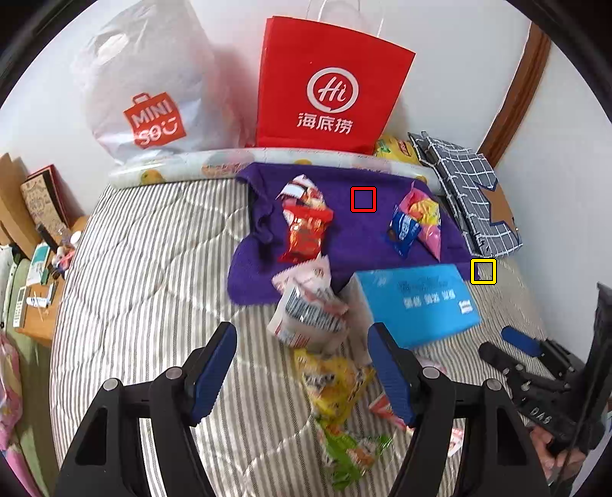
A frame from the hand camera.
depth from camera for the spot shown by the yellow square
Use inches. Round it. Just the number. 14
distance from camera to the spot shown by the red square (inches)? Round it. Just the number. 15
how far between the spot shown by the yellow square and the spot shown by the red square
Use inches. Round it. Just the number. 11
